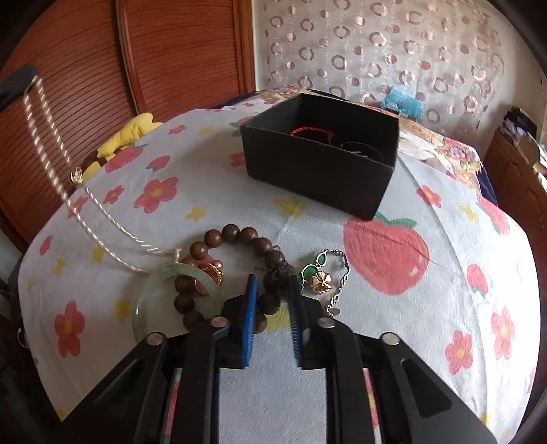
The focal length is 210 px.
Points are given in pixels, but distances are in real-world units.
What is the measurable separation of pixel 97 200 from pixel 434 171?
44.8 centimetres

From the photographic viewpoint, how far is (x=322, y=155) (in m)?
0.142

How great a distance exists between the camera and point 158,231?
0.166 metres

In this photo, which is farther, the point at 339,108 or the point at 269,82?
the point at 269,82

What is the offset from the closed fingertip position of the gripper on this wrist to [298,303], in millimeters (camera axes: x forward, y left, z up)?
(-36, -11, 3)

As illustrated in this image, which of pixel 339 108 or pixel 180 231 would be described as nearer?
pixel 180 231

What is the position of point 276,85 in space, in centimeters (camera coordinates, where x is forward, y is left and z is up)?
(182.9, -4.0, 151.7)

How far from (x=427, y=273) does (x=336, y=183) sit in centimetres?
10.4

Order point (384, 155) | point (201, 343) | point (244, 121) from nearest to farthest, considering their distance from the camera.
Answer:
point (201, 343), point (384, 155), point (244, 121)

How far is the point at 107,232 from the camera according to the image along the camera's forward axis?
0.169m

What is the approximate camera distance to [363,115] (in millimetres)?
202

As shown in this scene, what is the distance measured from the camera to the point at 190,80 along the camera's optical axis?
765 mm

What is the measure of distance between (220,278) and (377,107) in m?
2.070

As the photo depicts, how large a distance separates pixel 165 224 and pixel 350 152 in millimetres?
161

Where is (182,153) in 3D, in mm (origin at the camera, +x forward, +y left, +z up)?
(246, 118, 100)

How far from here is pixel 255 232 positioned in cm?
15.2

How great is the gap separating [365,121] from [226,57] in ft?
3.689

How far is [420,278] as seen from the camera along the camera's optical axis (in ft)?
0.422

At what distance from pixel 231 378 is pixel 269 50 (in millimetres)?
2373

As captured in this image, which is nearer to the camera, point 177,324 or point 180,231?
point 177,324

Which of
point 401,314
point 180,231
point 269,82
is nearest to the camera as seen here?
point 401,314

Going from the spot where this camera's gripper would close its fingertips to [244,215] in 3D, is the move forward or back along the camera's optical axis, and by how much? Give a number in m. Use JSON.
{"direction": "forward", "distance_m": 0.044}

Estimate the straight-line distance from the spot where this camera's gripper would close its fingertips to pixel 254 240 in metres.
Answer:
0.037

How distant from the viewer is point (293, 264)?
0.143m

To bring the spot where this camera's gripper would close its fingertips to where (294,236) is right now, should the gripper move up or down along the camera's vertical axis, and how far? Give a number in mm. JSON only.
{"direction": "up", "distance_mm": 32}

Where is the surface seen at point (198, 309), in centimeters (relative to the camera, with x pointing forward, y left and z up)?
(12.2, 4.7, -5.1)

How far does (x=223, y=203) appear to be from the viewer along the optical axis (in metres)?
0.183
